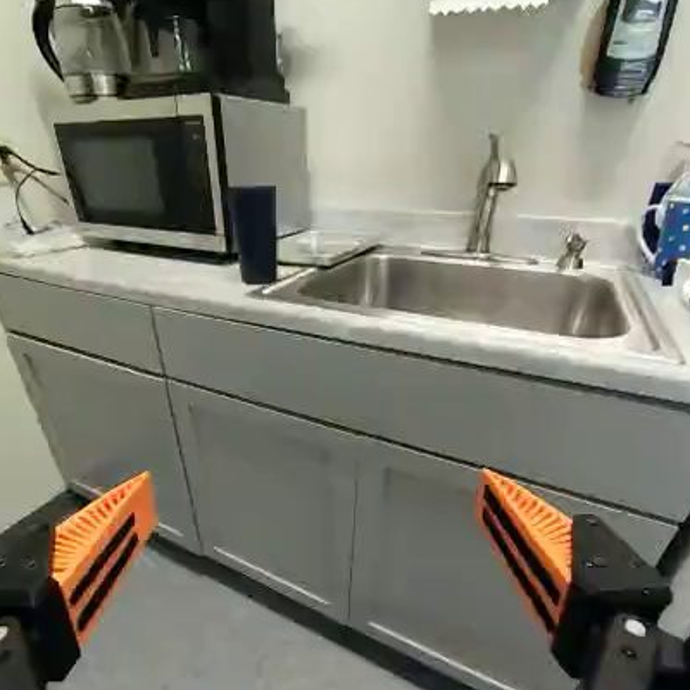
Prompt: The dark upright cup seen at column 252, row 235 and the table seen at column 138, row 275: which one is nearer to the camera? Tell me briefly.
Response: Closer: the dark upright cup

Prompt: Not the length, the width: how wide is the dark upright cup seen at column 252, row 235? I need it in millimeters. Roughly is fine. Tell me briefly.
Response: Approximately 74 millimeters.

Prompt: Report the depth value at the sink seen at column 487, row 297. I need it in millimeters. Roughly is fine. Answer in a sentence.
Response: The sink seen at column 487, row 297 sits about 875 millimeters away.

